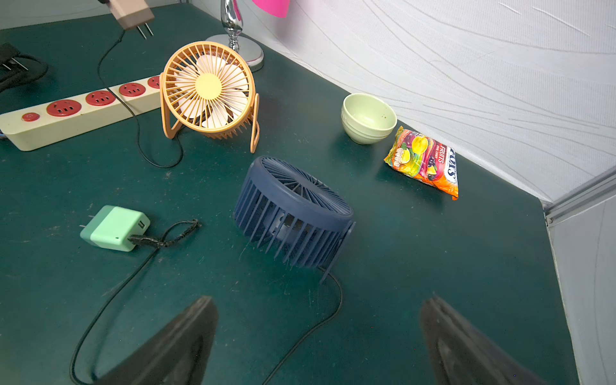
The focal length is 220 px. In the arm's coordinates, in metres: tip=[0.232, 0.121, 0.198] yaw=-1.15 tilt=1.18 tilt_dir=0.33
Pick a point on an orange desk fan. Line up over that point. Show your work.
Orange desk fan: pixel (208, 94)
Spot straight below the gripper: (279, 357)
Error right in the image ≈ -0.155 m
Error up in the image ≈ 0.305 m
Image right, in the arm's axes = (cos(yaw), sin(yaw)) = (cos(-1.15), sin(-1.15)) = (0.408, -0.913)
Image up, in the arm's axes = (-sin(yaw), cos(yaw)) = (0.913, 0.408)
Move = error right * image right + error up * image up = -0.155 * (0.408, -0.913) + 0.305 * (0.913, 0.408) = (0.215, 0.266) m
Goal = tip + move = (0.232, 0.121) + (0.215, 0.266) = (0.447, 0.387) m
Distance to move = sqrt(0.215^2 + 0.266^2) = 0.342 m
Already lined up (within 0.02 m)? 0.342 >= 0.02, so no
